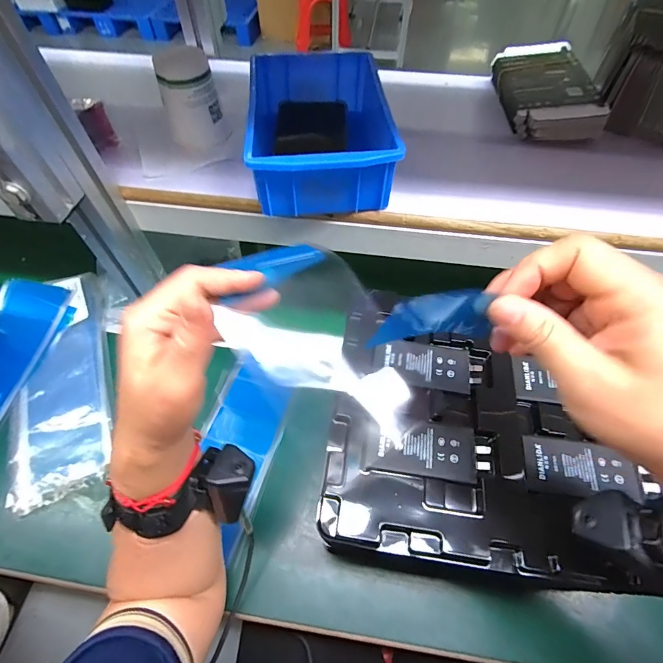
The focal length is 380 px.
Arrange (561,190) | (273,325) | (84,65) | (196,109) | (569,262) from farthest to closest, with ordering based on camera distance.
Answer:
(84,65), (561,190), (196,109), (273,325), (569,262)

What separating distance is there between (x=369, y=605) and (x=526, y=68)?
619 millimetres

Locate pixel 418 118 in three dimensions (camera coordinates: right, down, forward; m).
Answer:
(0.109, -0.268, 0.472)

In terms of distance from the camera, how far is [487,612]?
38.5 cm

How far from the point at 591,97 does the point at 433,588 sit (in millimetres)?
541

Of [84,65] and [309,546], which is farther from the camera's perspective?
[84,65]

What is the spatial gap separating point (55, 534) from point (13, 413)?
163 mm

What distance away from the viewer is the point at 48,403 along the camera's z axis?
0.50m

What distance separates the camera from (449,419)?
0.31 m

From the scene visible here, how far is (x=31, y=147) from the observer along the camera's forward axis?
0.932 feet

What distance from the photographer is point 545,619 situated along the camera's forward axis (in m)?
0.39

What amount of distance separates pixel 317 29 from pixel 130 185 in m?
2.60

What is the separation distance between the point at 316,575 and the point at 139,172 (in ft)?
1.49

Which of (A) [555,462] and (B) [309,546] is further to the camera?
(B) [309,546]

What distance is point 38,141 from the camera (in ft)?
0.95

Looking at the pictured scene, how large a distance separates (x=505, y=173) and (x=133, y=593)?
584 mm

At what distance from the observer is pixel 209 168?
414 mm

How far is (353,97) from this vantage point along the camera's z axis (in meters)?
0.43

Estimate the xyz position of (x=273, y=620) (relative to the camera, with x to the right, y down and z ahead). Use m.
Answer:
(-0.057, 0.287, 0.373)

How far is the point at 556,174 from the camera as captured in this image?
0.45m

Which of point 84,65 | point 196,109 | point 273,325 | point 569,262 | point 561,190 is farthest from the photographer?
point 84,65

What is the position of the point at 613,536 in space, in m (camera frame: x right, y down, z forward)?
(0.151, 0.110, 0.201)

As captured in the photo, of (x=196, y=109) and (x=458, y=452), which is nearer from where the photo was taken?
(x=458, y=452)
